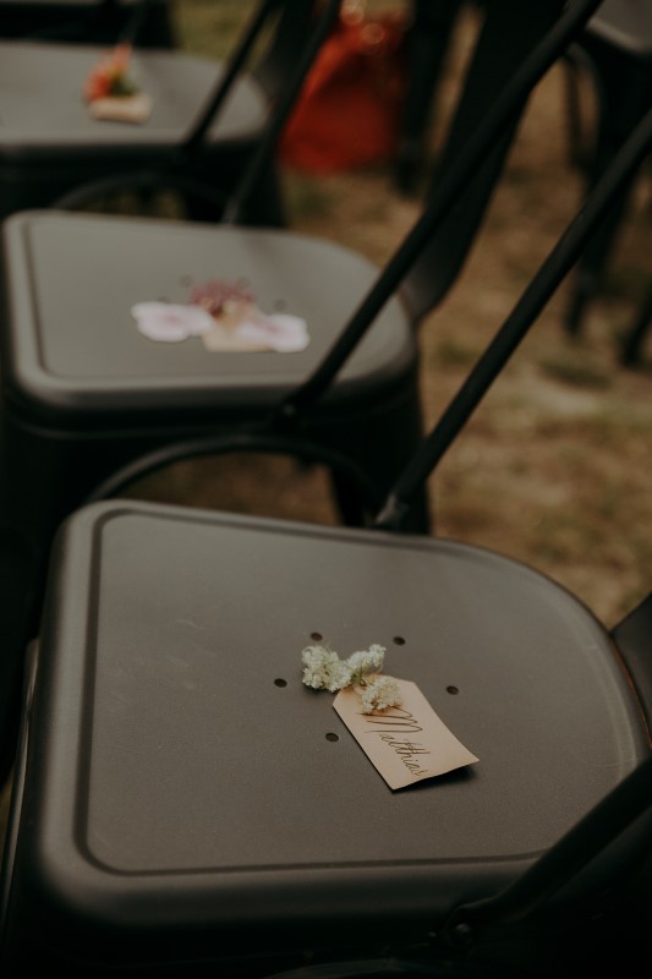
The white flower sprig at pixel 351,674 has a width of 4 centimeters.
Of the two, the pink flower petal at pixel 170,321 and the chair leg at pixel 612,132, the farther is the chair leg.
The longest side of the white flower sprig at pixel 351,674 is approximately 7 centimeters.
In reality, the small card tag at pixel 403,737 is 6 centimeters wide.
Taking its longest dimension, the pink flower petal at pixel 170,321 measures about 7 centimeters.
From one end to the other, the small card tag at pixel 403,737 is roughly 9 centimeters.
